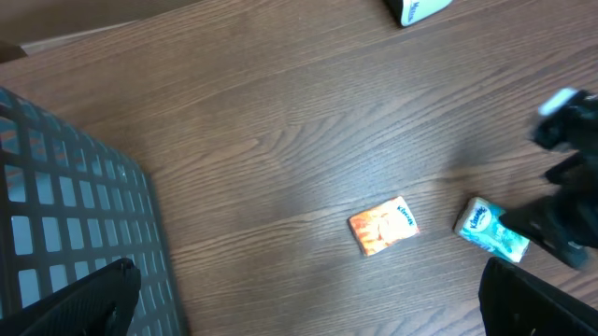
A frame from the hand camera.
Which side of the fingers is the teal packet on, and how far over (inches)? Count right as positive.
8.6
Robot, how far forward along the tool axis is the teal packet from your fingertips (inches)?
8.9
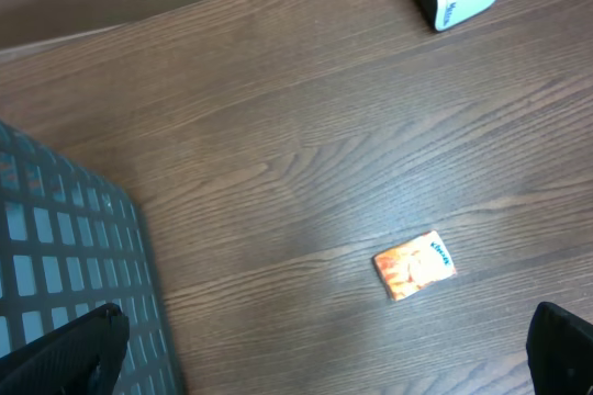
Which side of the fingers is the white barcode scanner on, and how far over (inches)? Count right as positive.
5.8
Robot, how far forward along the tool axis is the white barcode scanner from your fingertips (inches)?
15.9
